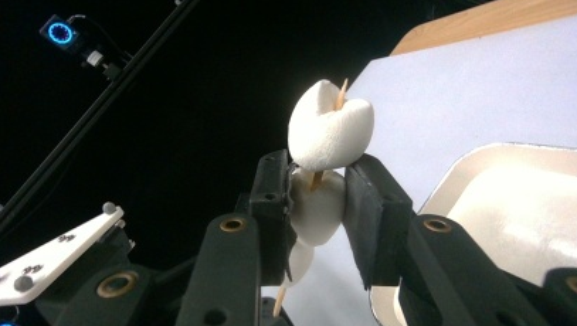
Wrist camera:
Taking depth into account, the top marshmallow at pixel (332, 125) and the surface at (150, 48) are 1053mm apart.
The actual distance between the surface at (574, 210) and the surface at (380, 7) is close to 1259mm.
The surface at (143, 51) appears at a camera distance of 964mm.
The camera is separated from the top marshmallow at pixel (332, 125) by 88mm.
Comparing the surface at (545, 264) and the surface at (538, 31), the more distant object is the surface at (538, 31).
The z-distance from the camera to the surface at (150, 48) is 971mm.
